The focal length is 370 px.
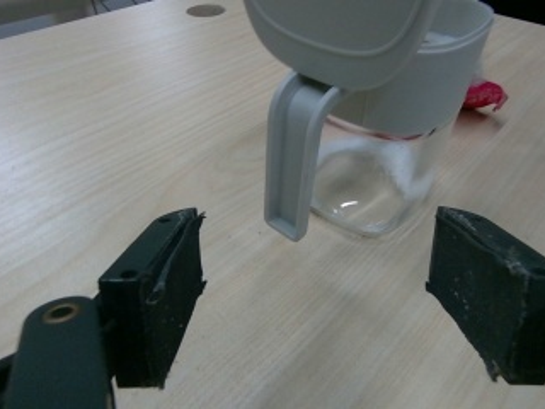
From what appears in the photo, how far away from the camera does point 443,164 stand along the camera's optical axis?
0.805 ft

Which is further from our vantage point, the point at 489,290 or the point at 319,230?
the point at 319,230

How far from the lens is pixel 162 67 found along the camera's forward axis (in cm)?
35.2

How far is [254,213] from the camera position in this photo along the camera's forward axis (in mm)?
215

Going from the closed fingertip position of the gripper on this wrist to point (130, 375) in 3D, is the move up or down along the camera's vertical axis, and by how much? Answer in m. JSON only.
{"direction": "down", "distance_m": 0.025}

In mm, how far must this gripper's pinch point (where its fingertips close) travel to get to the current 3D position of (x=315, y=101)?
48

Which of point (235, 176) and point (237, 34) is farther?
point (237, 34)

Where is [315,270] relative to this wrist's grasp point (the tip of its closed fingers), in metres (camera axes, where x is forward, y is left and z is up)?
(0.074, -0.008, -0.026)

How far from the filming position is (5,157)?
0.254 meters

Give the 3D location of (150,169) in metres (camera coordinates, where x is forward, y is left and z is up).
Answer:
(0.244, 0.079, 0.023)

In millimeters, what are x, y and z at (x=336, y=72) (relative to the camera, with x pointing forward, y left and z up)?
(125, -22, 45)

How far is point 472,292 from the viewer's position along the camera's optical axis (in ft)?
0.269

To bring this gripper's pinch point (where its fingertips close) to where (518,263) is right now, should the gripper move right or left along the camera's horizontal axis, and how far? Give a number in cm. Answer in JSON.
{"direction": "right", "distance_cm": 3.3}

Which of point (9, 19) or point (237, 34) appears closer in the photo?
point (237, 34)

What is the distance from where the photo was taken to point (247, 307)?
0.566 feet

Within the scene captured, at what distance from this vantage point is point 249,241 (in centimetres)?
20.1

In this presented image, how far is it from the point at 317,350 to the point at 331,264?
0.046 meters

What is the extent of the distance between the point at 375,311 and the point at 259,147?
139mm

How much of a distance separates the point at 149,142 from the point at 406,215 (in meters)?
0.181

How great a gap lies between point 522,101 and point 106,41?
0.408 metres

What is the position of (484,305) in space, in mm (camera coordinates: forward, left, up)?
(78, -46, -22)

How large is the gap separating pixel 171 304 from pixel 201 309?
0.098 m

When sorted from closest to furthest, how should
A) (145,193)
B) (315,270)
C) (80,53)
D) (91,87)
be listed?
(315,270) → (145,193) → (91,87) → (80,53)

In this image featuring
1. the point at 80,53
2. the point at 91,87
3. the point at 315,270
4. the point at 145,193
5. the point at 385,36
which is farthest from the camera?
the point at 80,53

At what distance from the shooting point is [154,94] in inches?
12.39

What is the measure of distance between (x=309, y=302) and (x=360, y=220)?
61 mm

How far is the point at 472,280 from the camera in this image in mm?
82
